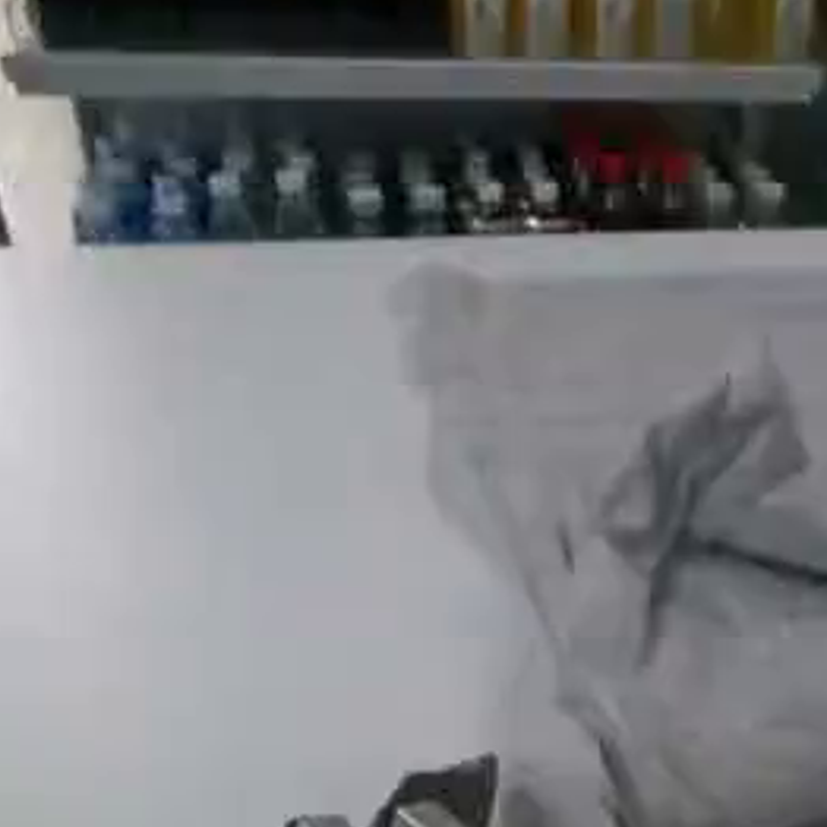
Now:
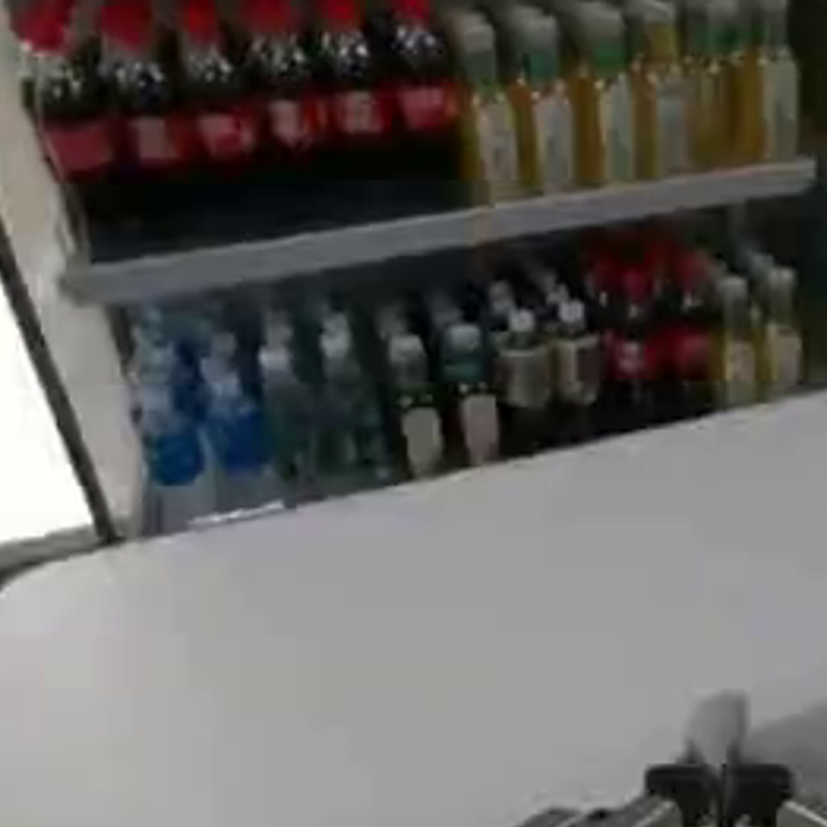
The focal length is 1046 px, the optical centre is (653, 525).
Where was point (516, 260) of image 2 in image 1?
[500, 131]
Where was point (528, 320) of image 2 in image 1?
[498, 192]
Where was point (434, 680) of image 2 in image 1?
[95, 409]
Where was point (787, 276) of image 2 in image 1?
[778, 191]
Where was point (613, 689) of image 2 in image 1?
[278, 445]
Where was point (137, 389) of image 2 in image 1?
[84, 195]
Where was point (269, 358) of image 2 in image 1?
[221, 183]
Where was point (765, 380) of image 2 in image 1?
hidden
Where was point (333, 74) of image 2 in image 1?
out of view
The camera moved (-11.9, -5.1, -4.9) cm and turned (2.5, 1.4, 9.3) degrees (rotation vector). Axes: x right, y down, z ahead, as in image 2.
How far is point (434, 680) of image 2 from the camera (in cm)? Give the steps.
Same point in image 1: (95, 409)
Lens distortion: small
Corrected for the turn = (95, 409) rotated by (-2.5, -1.4, -9.3) degrees = (55, 548)
Disparity in x = 55 - 434 = -379 px
Pixels from centre = 55 - 653 = -598 px
Depth = (focal length * move right - pixels from centre * move ahead) / disparity = (1046 * (-11.9) - (-598) * (-4.9)) / (-379) = (-12447.4 - 2930.2) / (-379) = -15377.6 / (-379) = 40.6 cm
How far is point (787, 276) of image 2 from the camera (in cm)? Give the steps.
Same point in image 1: (778, 191)
Lens distortion: small
Corrected for the turn = (778, 191) rotated by (-2.5, -1.4, -9.3) degrees = (700, 228)
Disparity in x = 700 - 787 = -87 px
Pixels from centre = 700 - 653 = 47 px
Depth = (focal length * move right - pixels from centre * move ahead) / disparity = (1046 * (-11.9) - 47 * (-4.9)) / (-87) = (-12447.4 - (-230.3)) / (-87) = -12217.1 / (-87) = 140.4 cm
